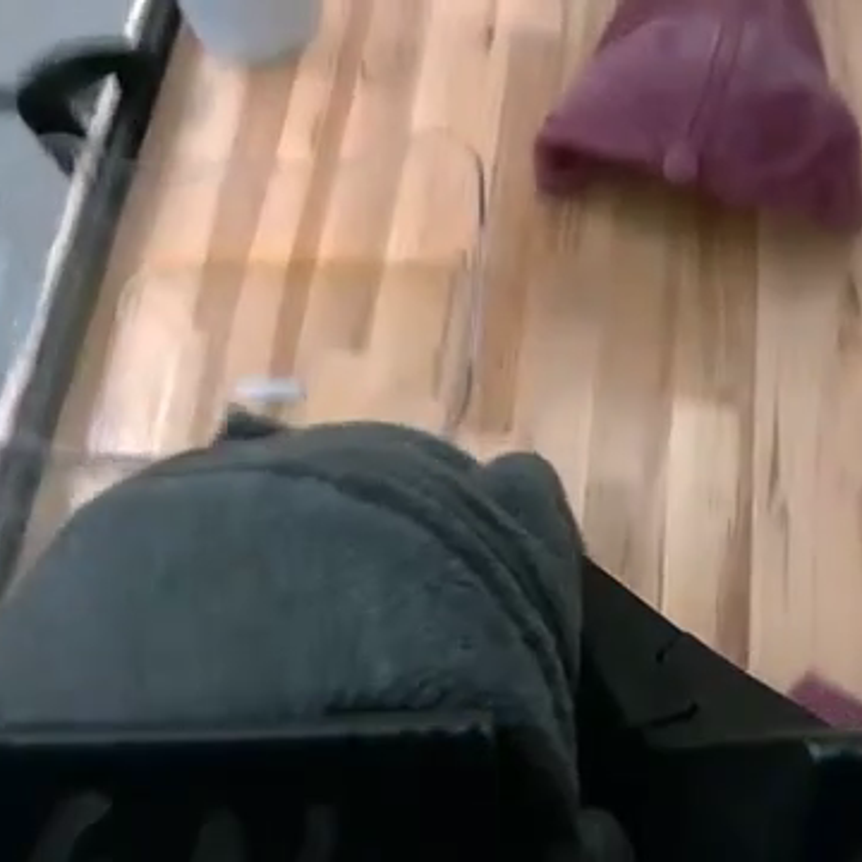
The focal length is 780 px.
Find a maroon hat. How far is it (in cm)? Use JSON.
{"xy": [705, 106], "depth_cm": 38.2}
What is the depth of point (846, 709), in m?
0.34
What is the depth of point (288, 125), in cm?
52.9
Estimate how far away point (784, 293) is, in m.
0.45
